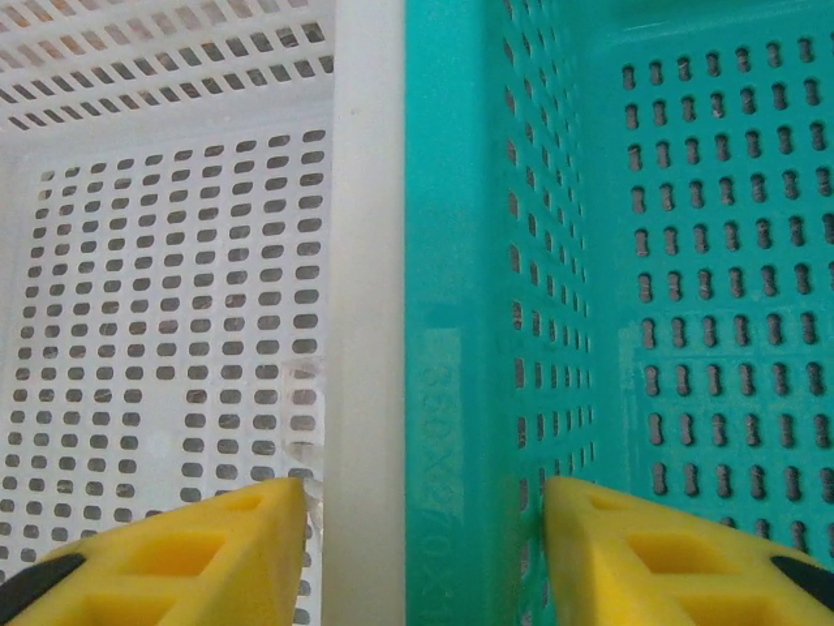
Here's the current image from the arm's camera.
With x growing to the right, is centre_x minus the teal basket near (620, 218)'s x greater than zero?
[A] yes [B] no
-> B
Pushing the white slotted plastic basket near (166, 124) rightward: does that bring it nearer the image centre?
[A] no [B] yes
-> B
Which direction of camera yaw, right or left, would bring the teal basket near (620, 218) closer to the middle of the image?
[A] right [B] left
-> A
